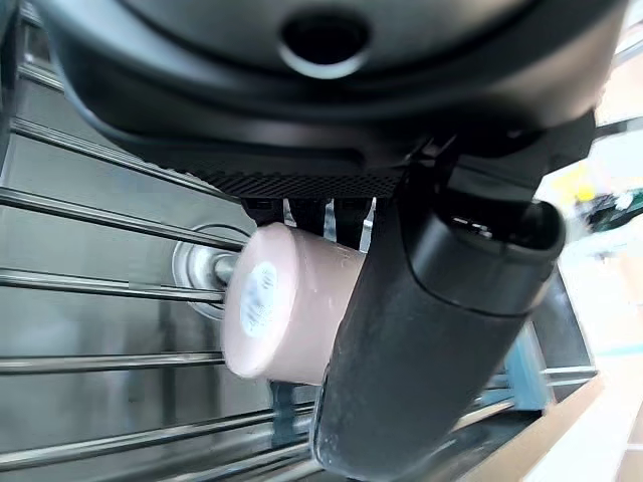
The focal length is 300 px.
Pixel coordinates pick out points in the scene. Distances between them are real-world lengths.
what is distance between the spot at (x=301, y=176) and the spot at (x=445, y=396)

63 mm.

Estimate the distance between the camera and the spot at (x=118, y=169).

167 mm.

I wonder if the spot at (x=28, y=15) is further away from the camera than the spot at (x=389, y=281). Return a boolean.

True

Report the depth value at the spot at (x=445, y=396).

72 mm.

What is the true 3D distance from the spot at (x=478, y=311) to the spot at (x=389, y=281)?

18 mm.

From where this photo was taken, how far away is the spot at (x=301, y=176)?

75 mm.

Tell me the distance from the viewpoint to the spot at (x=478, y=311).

60 mm.

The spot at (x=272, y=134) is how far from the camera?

56 mm.

